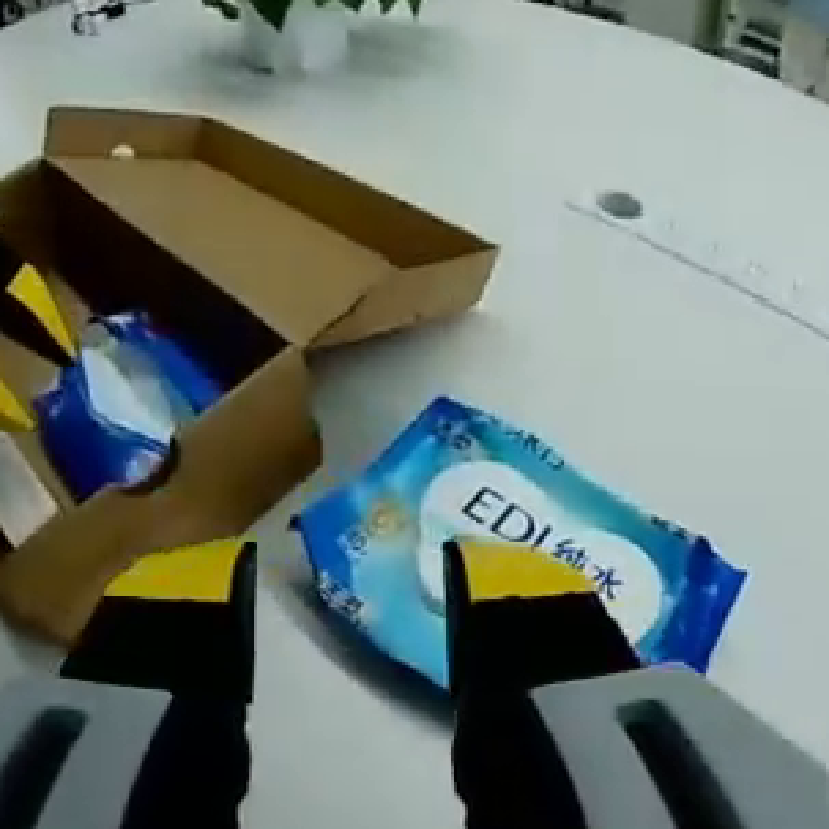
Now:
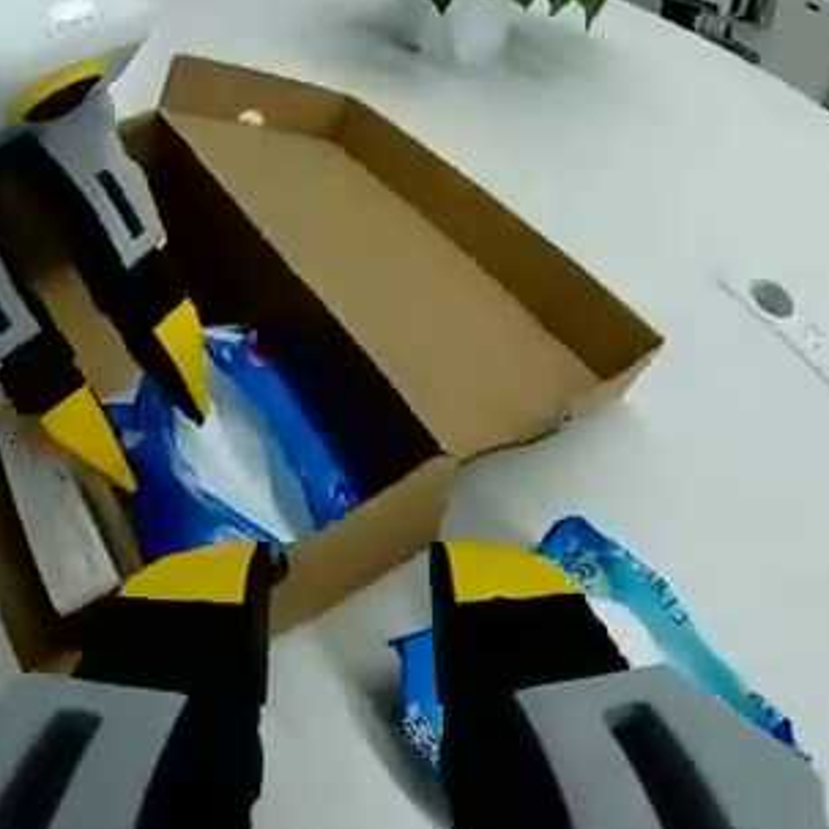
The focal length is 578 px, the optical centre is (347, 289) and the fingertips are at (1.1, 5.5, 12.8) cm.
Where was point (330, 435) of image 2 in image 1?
[217, 376]
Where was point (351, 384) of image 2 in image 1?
[224, 326]
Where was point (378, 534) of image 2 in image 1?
[250, 418]
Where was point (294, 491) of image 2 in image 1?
[186, 411]
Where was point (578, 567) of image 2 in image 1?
[454, 441]
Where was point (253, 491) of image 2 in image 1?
[154, 419]
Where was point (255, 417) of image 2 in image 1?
[152, 369]
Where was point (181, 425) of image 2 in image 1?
[94, 386]
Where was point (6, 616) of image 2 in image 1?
out of view
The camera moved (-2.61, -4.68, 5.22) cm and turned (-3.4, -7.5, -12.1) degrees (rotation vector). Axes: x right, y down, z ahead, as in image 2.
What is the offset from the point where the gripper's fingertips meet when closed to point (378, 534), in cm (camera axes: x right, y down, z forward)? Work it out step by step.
Match in image 1: (250, 418)
Lens distortion: too large to triangulate
Depth by eye ≈ 18.2 cm
Right of the camera ≈ 1.1 cm
Down from the camera ≈ 8.3 cm
Offset = (right, down, depth) - fingertips = (1.1, 8.3, 18.2) - (1.1, 5.5, 12.8) = (0.0, 2.8, 5.4) cm
If I closed now, would that point be between the fingertips? no
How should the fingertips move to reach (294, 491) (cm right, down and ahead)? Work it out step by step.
Match in image 1: (186, 411)
Lens distortion: small
Without the rotation = (186, 411) rotated by (3.4, 7.5, 12.1) degrees = (248, 346)
Parallax in y = 346 - 491 = -145 px
Pixels from centre = 346 - 289 = 57 px
Depth = (focal length * move down - pixels from centre * move ahead) / parallax = (578 * (-4.68) - 57 * 5.22) / (-145) = (-2705.04 - 297.54) / (-145) = -3002.58 / (-145) = 20.7 cm
Right of the camera ≈ -2.0 cm
Down from the camera ≈ 7.6 cm
Offset = (right, down, depth) - fingertips = (-2.0, 7.6, 20.7) - (1.1, 5.5, 12.8) = (-3.1, 2.1, 7.9) cm
If I closed now, would that point be between the fingertips? no
